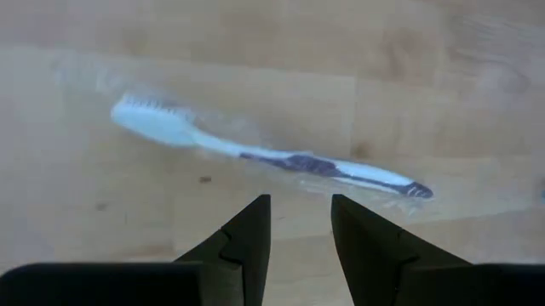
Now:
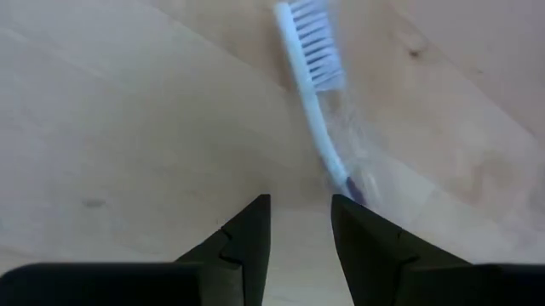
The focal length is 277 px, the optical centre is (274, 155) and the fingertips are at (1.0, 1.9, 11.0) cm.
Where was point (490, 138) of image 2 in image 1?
[388, 16]
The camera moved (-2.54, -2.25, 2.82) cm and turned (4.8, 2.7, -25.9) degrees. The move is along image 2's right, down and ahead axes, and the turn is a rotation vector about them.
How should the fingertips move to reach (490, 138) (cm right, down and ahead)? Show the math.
In image 1: (388, 16)
Lens distortion: small
With the camera's turn undone = (388, 16) rotated by (-4.8, -2.7, 25.9) degrees = (412, 103)
Parallax in x = 412 - 490 = -78 px
Pixels from centre = 412 - 274 = 138 px
Depth = (focal length * move right - pixels from centre * move ahead) / parallax = (277 * (-2.54) - 138 * 2.82) / (-78) = (-703.58 - 389.16) / (-78) = -1092.74 / (-78) = 14.0 cm
Right of the camera ~ 11.1 cm
Down from the camera ~ -0.9 cm
Offset = (right, down, depth) - fingertips = (11.1, -0.9, 14.0) - (1.0, 1.9, 11.0) = (10.1, -2.8, 3.0) cm
Between the fingers? no
